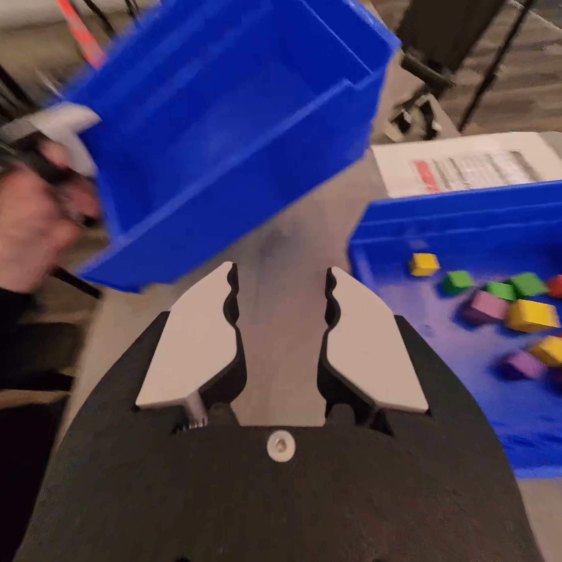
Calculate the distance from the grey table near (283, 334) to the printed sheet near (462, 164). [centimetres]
approximately 40.4 cm
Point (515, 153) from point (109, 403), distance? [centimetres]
approximately 59.2 cm
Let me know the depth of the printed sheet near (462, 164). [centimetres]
approximately 38.7 cm
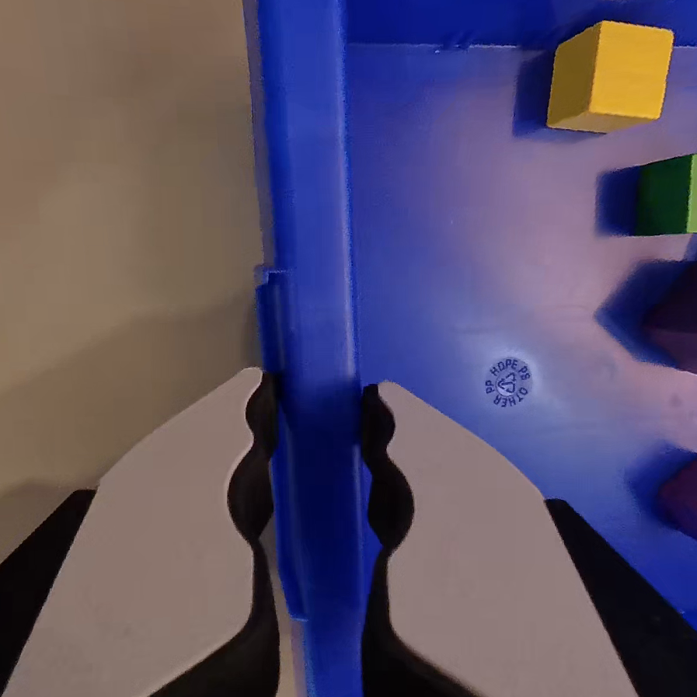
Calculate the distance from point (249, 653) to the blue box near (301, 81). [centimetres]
approximately 9.9 cm
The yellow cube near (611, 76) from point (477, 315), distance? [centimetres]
approximately 6.6 cm
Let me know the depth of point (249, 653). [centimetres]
approximately 6.8 cm
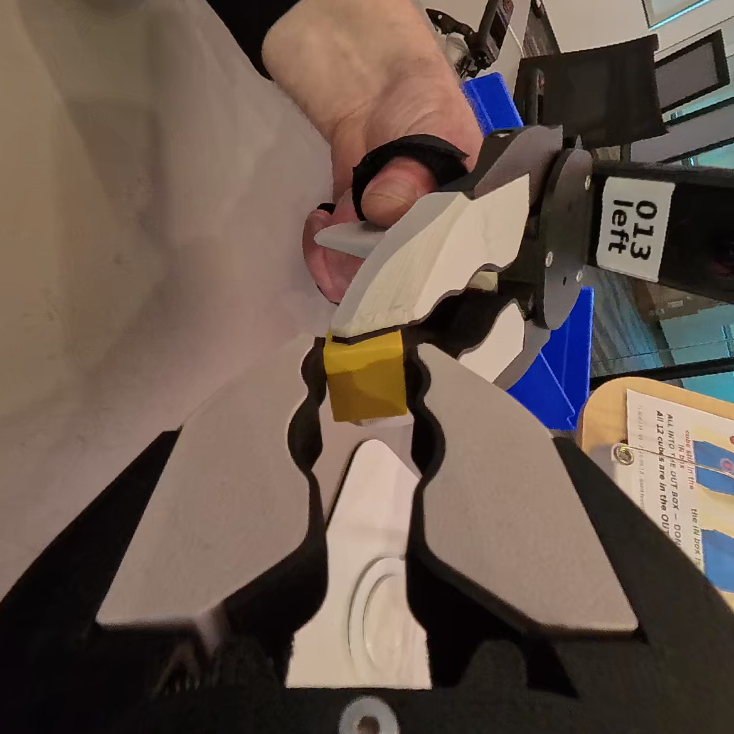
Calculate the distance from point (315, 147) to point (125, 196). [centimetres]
approximately 17.9 cm
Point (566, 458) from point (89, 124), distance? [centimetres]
approximately 27.8 cm
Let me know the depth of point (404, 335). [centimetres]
approximately 17.4 cm
